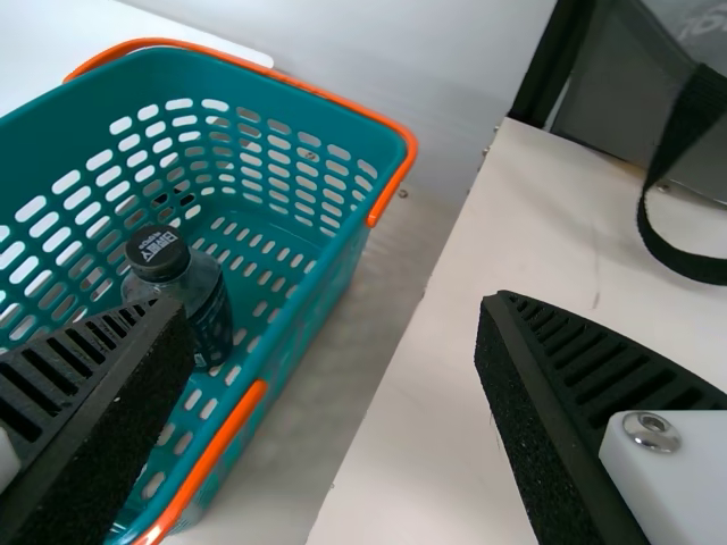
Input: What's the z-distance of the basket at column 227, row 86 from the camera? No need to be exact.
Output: 420 mm
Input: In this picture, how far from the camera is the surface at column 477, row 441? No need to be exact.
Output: 280 mm
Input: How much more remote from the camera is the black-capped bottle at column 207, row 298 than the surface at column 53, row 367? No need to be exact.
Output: 255 mm
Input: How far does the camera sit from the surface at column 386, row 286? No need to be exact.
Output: 508 mm
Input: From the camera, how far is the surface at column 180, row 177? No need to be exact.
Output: 471 mm
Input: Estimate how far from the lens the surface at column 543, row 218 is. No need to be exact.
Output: 396 mm
